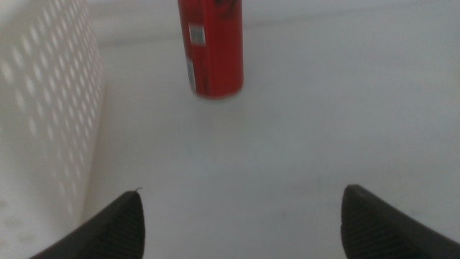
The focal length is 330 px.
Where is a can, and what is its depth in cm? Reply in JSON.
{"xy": [211, 17], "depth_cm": 26.7}
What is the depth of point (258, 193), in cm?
24.2
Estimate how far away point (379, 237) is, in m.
0.091
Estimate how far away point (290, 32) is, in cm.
48.7
